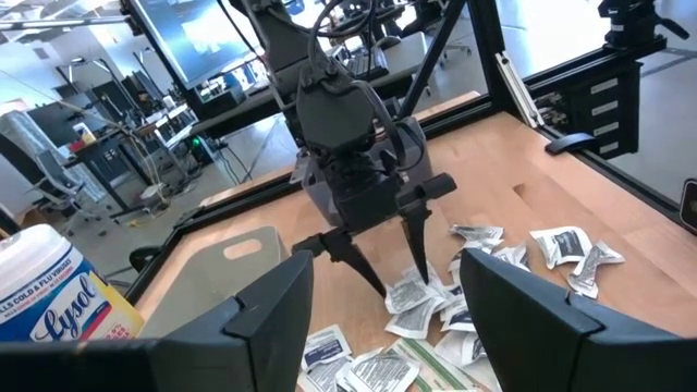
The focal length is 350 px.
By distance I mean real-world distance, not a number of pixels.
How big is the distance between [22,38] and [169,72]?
471.6 cm

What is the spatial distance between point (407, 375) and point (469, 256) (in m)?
0.228

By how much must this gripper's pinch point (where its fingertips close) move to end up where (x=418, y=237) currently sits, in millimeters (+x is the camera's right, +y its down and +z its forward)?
(58, 20, 246)

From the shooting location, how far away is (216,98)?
1.113 m

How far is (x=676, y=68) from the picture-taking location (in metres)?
2.120

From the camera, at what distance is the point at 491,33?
588mm

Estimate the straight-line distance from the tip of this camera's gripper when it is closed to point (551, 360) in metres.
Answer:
0.053

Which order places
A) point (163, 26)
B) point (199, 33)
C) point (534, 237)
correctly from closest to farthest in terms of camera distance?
1. point (534, 237)
2. point (163, 26)
3. point (199, 33)

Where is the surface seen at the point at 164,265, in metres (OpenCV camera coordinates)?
(-0.362, 0.128, 0.681)

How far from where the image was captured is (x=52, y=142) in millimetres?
3896

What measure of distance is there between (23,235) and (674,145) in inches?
86.35

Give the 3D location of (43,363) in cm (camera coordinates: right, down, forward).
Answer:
(-3.1, 1.7, 3.6)

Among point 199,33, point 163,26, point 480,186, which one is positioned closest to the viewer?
point 480,186

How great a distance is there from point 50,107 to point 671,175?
5.401 metres

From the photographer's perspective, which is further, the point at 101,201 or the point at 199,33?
the point at 101,201

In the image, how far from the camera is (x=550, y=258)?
32.6 cm

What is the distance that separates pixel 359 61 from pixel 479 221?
2.959 ft

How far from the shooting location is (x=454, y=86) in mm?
3051

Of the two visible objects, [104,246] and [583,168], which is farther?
[104,246]

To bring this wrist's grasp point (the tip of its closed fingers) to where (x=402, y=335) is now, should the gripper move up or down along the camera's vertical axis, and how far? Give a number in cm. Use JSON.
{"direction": "down", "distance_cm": 10.7}

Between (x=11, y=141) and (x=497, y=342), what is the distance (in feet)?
17.490

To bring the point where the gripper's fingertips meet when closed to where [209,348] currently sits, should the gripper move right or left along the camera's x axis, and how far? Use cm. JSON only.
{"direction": "left", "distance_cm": 2.9}

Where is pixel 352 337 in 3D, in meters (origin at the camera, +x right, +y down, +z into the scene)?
(0.001, 0.137, 0.351)

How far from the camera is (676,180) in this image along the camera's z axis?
1412 mm

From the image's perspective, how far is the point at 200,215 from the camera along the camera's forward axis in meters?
0.794

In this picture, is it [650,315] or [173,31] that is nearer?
[650,315]

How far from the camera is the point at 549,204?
39.7 centimetres
